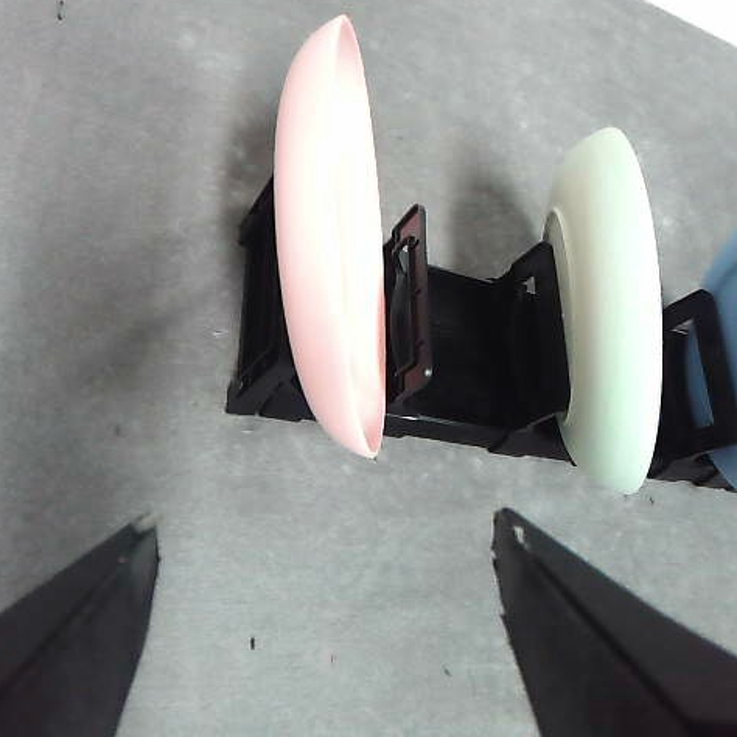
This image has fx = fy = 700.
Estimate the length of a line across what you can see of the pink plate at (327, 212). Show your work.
Actual span ≈ 17.2 cm
Edges: (318, 29), (340, 442)
Apparent span = √((340 − 318)² + (442 − 29)²) = 414 px
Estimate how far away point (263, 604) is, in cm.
35.0
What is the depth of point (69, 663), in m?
0.089
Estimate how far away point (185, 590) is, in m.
0.337
